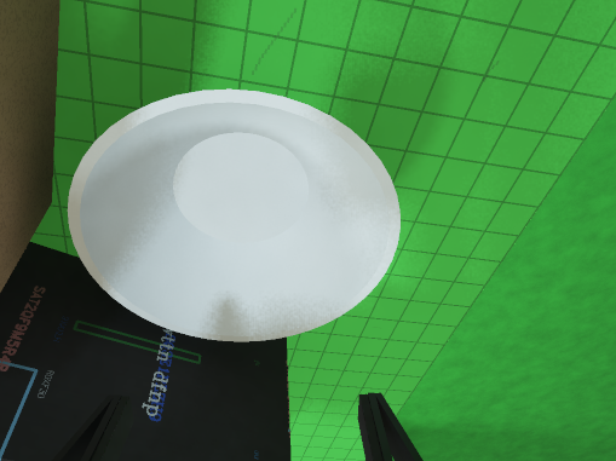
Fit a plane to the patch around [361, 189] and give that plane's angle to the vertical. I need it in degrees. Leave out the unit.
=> 39
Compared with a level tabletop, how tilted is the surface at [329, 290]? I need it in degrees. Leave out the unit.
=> 52
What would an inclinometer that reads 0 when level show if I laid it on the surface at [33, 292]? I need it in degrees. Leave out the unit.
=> 90
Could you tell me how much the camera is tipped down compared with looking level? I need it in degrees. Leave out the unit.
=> 49
